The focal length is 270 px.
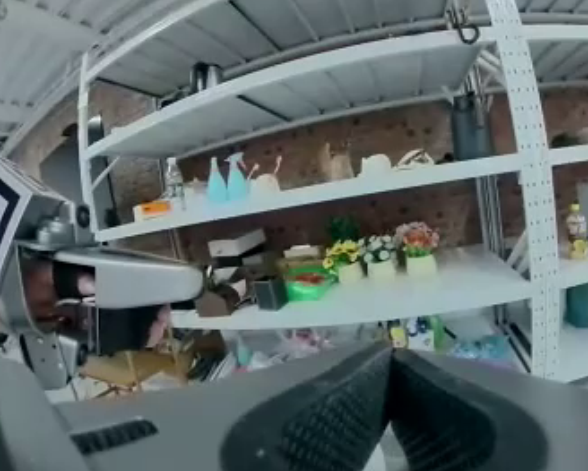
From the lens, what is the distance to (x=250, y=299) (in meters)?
1.18

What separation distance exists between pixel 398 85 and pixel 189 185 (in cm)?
119.1

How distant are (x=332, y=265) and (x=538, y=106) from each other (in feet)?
3.16

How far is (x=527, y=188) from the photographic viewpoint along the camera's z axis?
0.58 m

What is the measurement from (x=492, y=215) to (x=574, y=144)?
605mm

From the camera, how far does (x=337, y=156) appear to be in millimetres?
1081

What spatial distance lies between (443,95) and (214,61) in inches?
50.57

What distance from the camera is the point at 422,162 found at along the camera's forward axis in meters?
0.78

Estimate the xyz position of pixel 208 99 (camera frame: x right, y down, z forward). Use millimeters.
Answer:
(-329, -473, 956)

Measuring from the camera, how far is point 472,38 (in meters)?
0.55

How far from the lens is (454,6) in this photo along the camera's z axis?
2.982ft

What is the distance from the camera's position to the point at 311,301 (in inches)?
41.56

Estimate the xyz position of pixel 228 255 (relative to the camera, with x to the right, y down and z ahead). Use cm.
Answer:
(-33.6, 10.1, 147.2)

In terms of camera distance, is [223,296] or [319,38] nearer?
[223,296]

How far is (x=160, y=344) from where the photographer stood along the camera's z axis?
1.54 meters

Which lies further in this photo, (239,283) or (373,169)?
(239,283)

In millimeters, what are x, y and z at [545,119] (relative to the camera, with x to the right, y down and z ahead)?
(1270, -626, 928)

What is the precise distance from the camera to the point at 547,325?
2.033 feet

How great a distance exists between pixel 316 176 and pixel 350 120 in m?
0.36

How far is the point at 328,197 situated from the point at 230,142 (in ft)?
3.33
